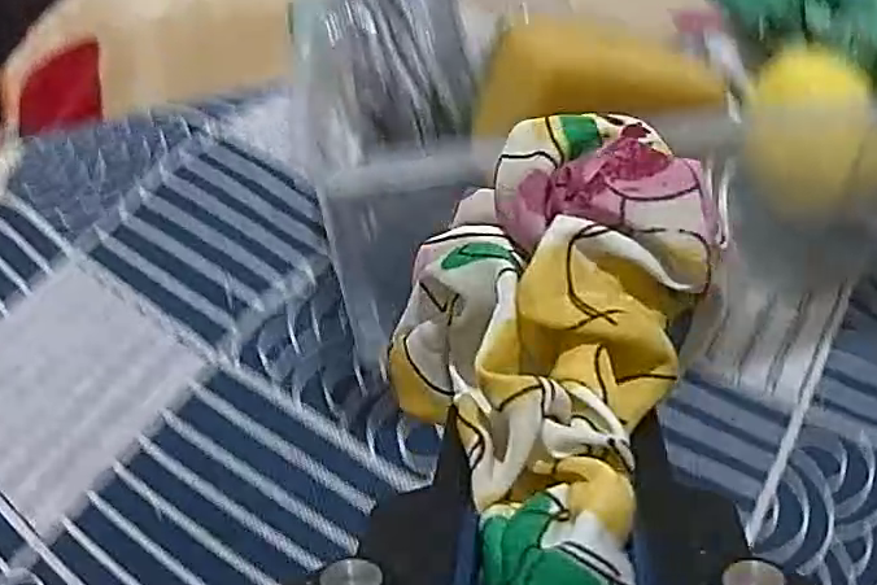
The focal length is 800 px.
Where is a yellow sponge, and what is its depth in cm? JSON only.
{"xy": [596, 79], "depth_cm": 19.4}
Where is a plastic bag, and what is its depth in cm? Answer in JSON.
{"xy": [401, 27], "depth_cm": 21.1}
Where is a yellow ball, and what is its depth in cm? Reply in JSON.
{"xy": [816, 131], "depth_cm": 18.7}
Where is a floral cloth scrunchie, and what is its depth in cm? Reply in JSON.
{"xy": [557, 326], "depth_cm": 10.3}
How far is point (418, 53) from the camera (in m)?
0.210
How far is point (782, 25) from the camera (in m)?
0.252
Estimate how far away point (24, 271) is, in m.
0.220
